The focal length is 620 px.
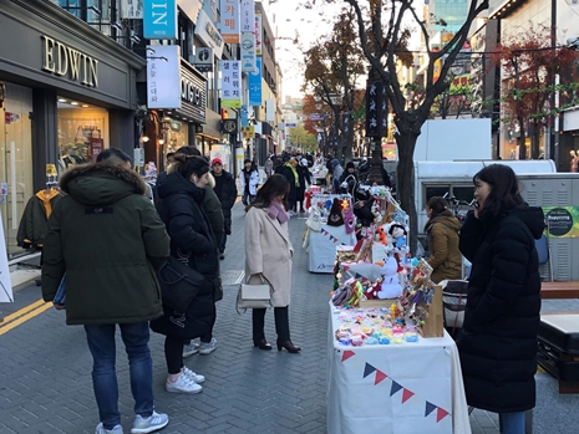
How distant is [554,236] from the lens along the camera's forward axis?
9157 mm

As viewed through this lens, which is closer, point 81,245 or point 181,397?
point 81,245

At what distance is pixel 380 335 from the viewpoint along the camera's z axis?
3.70 metres

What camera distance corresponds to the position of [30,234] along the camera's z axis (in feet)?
28.5

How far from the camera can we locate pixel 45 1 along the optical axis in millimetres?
10866

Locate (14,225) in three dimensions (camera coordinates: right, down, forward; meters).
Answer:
(-5.11, 0.15, 11.86)

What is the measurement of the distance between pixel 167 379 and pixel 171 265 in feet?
3.77

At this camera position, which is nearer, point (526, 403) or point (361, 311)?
point (526, 403)

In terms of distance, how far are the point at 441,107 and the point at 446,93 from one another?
986 millimetres

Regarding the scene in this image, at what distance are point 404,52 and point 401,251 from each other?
17.2m

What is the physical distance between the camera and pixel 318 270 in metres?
10.6

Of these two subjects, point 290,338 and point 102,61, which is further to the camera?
point 102,61

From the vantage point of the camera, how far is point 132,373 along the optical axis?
14.1ft

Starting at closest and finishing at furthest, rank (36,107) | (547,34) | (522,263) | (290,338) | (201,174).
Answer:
(522,263), (201,174), (290,338), (36,107), (547,34)

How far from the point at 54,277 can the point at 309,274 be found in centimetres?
677

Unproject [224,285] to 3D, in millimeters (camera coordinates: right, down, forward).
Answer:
(-983, 1045, 9571)

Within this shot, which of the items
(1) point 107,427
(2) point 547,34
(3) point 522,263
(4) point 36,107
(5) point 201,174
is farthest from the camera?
(2) point 547,34

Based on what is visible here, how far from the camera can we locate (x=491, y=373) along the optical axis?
11.7ft

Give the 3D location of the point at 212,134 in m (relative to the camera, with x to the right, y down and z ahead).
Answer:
(-4.10, -4.40, 33.18)

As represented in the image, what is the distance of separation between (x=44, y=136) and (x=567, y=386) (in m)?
11.0

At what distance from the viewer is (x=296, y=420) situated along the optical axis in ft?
15.2

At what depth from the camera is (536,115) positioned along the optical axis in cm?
3402

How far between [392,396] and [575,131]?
129ft
